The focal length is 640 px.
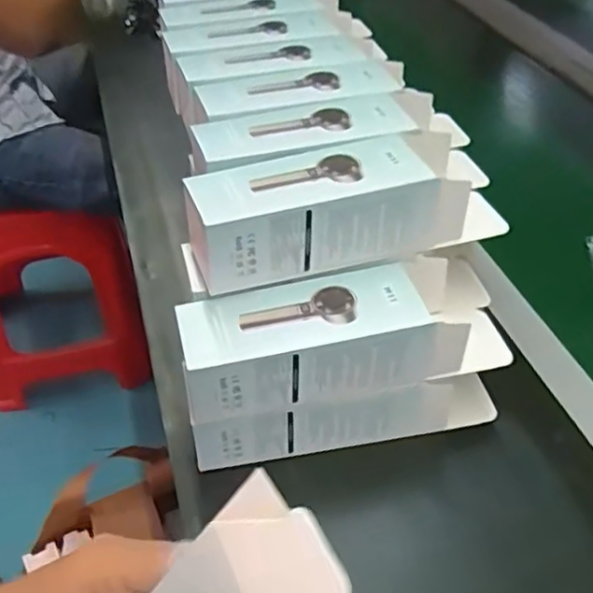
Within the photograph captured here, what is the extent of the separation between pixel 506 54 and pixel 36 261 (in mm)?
1215

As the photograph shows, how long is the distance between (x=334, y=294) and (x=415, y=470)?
0.511 ft

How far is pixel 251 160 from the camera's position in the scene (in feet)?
1.421

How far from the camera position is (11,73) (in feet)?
3.515

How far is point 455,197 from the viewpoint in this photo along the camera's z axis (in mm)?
443

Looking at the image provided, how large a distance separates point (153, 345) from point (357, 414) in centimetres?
18.3

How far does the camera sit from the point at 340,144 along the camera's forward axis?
45.5 cm

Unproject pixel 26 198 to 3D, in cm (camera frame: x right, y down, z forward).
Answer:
(-46.1, -16.8, 105.8)

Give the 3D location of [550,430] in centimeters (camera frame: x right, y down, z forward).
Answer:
(19.4, 10.3, 50.2)

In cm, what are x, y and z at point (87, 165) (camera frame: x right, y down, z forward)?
(-35.8, -22.4, 106.8)

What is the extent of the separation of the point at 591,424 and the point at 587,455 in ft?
0.091

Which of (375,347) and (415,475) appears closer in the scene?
(375,347)

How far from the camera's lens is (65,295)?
1615 mm

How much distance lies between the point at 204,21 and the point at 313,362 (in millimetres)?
378

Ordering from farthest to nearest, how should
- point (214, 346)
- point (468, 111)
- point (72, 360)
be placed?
point (468, 111)
point (72, 360)
point (214, 346)

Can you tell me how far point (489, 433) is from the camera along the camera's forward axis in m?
0.501

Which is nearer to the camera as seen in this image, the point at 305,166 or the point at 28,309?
the point at 305,166

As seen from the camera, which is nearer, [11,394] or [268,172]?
[268,172]

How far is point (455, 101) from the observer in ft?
5.067

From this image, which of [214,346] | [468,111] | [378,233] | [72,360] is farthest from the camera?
[468,111]

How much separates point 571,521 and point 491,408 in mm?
93

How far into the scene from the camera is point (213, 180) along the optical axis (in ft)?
1.385

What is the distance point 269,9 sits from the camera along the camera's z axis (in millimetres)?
638
